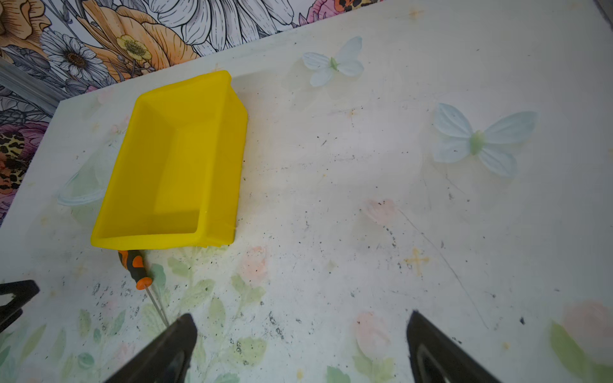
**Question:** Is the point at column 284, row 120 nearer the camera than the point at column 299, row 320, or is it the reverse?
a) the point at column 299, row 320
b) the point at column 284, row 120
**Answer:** a)

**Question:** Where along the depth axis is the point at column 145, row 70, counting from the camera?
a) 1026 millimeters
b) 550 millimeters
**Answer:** b)

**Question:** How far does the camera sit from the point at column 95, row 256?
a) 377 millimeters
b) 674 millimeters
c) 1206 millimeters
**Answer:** a)

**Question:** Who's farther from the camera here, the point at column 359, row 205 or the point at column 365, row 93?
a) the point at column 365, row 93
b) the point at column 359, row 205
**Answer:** a)

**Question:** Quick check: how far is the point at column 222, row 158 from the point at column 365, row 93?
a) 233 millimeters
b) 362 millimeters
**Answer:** a)

